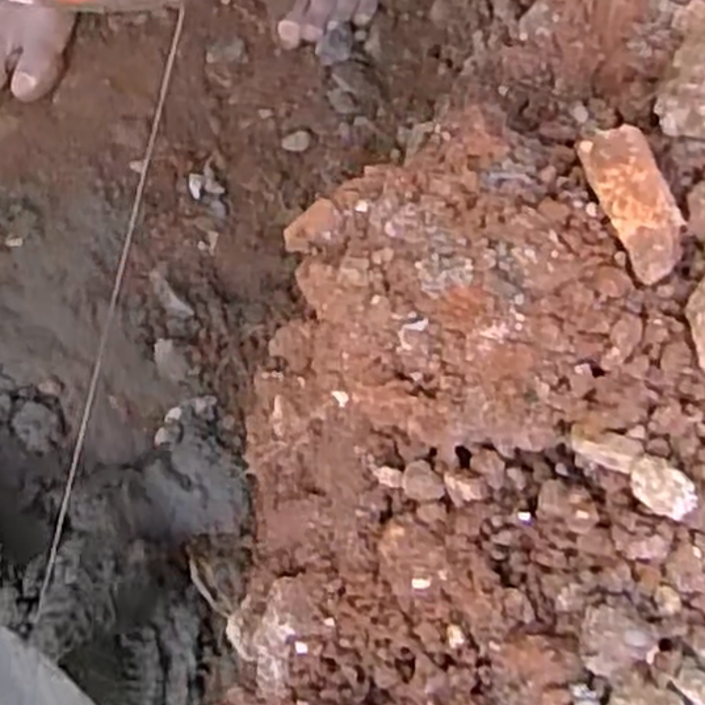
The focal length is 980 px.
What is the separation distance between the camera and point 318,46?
2.214ft

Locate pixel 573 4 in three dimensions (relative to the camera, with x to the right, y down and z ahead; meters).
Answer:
(0.070, -0.110, 0.310)

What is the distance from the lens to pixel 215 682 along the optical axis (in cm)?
58.0

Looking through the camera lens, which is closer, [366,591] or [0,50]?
[366,591]

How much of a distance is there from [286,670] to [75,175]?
0.492 m

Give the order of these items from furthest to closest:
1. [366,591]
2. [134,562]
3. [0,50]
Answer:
[0,50], [134,562], [366,591]

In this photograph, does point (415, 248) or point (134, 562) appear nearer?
point (415, 248)

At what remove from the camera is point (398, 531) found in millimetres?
242

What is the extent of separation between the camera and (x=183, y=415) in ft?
2.017

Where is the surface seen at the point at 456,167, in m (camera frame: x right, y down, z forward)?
(0.026, -0.046, 0.246)

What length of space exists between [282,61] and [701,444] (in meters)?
0.537

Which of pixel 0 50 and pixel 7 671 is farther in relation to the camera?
pixel 0 50

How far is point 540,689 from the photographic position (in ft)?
0.692

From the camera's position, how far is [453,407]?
228mm

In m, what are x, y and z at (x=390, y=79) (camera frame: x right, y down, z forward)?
(0.026, -0.185, 0.660)

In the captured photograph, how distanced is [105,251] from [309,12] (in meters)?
0.217

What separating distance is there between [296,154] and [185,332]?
0.477 ft

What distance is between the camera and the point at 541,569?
22.6cm

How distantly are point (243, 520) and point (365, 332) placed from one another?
367 mm

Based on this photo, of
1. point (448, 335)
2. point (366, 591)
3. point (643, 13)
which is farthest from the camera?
point (643, 13)

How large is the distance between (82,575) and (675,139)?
41.8cm

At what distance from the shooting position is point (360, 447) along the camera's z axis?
0.259 meters

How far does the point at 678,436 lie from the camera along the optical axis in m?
0.217
